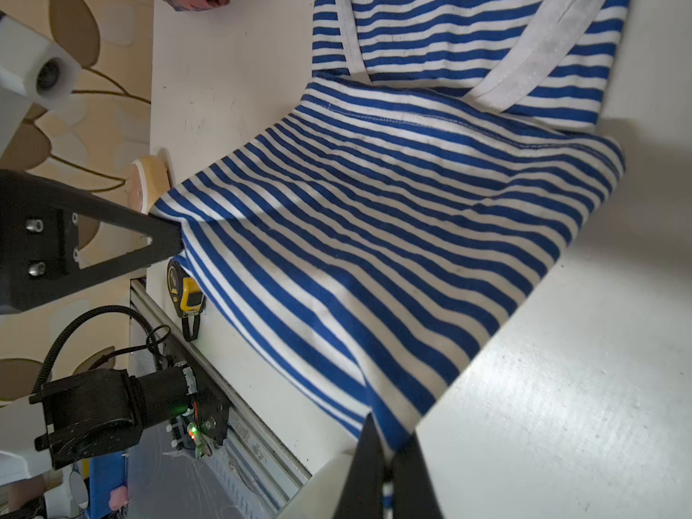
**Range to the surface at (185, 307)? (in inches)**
That's 17.6 inches.

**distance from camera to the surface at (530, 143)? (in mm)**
Looks like 146 millimetres.

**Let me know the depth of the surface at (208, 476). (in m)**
Depth: 0.487 metres.

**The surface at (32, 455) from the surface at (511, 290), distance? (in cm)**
Straight line: 50.7 centimetres.

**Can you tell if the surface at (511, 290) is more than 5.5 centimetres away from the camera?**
yes

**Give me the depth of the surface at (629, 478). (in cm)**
The surface at (629, 478) sits about 13.8 centimetres away.

